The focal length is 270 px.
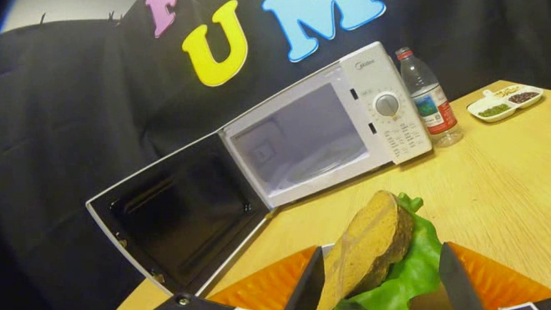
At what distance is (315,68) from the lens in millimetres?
801

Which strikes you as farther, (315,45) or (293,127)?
(315,45)

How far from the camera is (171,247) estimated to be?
0.431 metres

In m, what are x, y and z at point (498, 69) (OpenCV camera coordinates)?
(0.608, -0.286, 0.546)

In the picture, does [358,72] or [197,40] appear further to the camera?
[197,40]

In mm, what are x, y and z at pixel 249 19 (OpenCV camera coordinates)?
(-133, -523, 855)

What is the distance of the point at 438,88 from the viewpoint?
0.401 m

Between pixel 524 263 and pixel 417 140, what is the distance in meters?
0.332

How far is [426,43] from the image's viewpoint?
2.029 feet

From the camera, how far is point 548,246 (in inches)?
4.78

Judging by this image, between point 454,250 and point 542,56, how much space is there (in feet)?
2.657

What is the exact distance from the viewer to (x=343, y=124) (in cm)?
51.9

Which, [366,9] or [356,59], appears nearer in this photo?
[356,59]

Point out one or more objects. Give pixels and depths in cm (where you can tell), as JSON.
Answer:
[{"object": "plastic water bottle", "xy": [428, 99]}, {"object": "white microwave", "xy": [340, 123], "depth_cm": 52.0}, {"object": "wooden table", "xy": [548, 183], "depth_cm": 17.4}, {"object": "white divided dish", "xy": [504, 103], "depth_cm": 38.9}]

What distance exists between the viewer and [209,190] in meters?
0.536

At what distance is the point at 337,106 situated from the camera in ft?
1.637

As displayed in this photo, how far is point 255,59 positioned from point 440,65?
1.960 feet

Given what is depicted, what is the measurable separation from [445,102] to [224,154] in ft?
1.485
